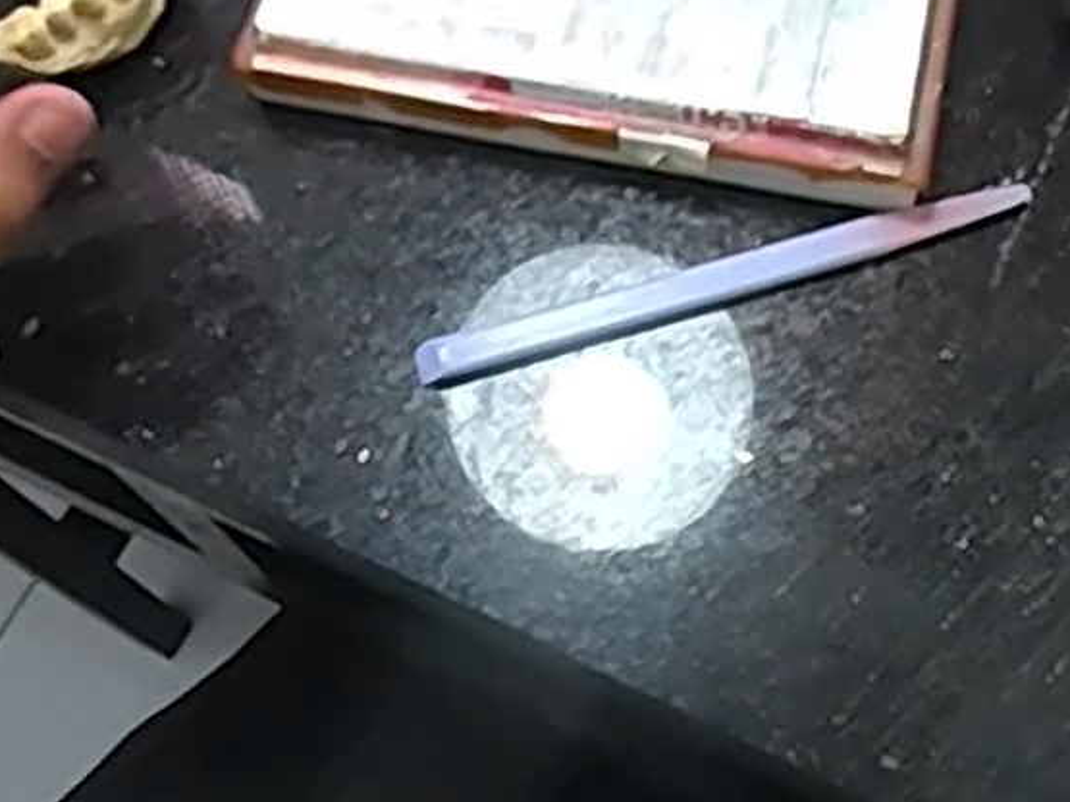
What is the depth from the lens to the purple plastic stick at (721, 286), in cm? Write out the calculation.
Edges: (417, 372), (1030, 196)
True span across the line of sight ≈ 14.0 cm
Span in pixels = √((1030 − 417)² + (372 − 196)²) = 638 px
Focal length ≈ 1370 px
Distance from the camera = focal length × true span ÷ span in pixels = 1370 × 14.0 ÷ 638 = 30.1 cm
